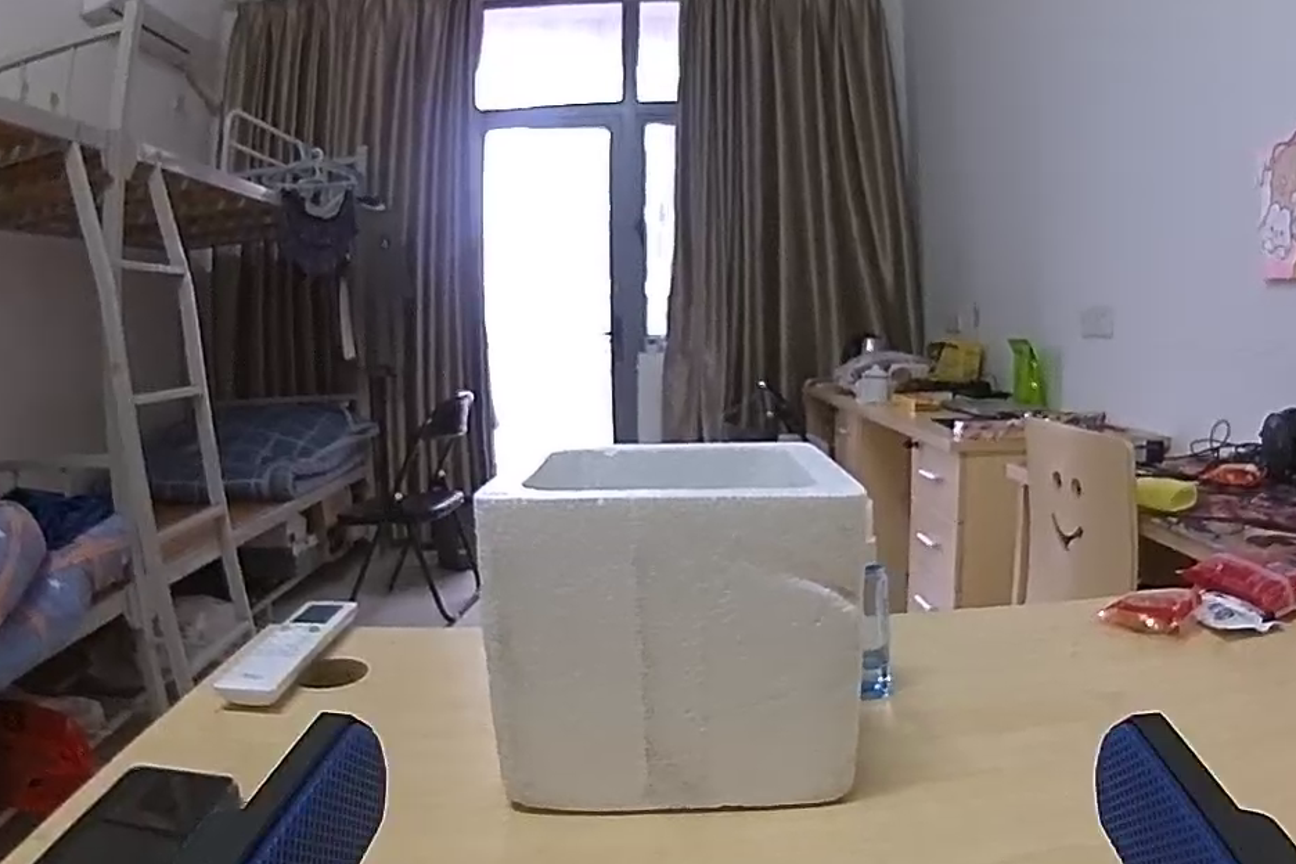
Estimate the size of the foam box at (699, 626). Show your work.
Actual span ≈ 17.0 cm
Edges: (484, 633), (858, 621)
Span in the image = √((858 − 484)² + (633 − 621)²) = 374 px
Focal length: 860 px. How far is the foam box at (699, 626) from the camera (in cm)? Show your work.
Depth = focal length × actual span / span in the image = 860 × 17.0 / 374 = 39.1 cm
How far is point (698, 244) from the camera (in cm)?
367.0
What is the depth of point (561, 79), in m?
3.695
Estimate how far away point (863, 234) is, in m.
3.716
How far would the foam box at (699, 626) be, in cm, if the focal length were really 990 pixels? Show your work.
Depth = focal length × actual span / span in the image = 990 × 17.0 / 374 = 45.0 cm
